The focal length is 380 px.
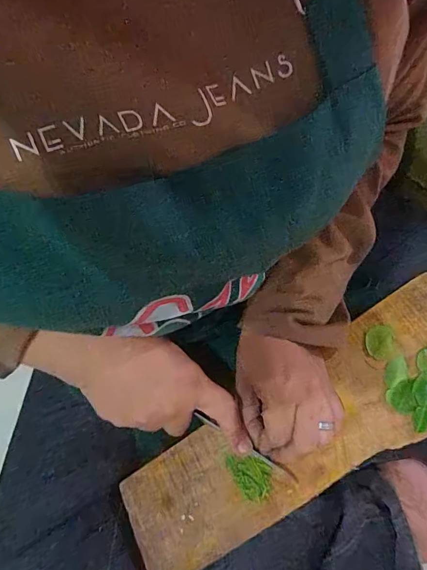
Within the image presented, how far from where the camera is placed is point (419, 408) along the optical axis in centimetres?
31.0

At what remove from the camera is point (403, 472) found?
0.39 meters

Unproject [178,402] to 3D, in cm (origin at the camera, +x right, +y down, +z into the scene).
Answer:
(-2.4, 8.4, 29.1)

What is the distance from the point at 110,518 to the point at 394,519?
0.820ft

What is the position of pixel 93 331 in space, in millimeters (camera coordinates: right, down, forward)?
(-72, 27, 241)

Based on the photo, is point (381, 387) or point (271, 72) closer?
point (271, 72)

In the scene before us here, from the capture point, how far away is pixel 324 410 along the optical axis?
28.8cm

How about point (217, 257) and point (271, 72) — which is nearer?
point (271, 72)

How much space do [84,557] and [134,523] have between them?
0.04 metres

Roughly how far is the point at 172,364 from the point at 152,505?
12.9cm

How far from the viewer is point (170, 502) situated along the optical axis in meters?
0.33

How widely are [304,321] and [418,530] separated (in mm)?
241

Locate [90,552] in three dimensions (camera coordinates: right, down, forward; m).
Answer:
(-0.095, 0.207, 0.327)

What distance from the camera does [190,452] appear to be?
0.34 meters

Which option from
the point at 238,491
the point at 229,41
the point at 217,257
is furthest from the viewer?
the point at 238,491

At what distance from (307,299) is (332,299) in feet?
0.11

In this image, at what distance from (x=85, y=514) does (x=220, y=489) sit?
0.370 ft

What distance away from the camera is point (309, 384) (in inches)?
11.13

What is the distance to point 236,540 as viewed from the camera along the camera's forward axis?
12.40 inches

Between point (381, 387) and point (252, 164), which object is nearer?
point (252, 164)

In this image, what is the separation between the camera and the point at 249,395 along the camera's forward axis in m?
0.31

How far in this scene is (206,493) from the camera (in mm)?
328

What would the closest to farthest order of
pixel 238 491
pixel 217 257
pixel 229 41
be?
pixel 229 41 → pixel 217 257 → pixel 238 491
